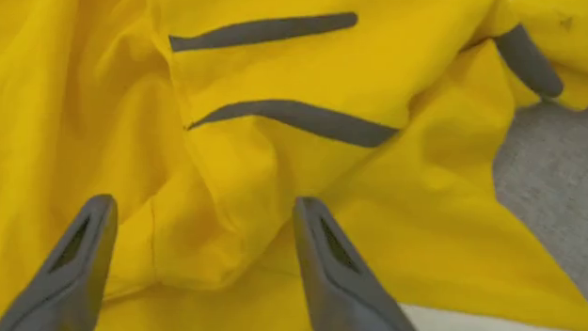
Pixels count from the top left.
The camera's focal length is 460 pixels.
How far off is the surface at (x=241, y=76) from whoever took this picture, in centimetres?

12 cm.

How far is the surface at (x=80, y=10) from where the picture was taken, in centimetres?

Somewhere near 13 cm.

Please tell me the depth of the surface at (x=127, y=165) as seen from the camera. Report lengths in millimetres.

130 mm from the camera.

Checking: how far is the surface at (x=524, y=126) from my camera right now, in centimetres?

I'd say 16 cm.

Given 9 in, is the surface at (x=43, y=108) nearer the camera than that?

Yes.

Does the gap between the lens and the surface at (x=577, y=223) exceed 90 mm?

Yes.

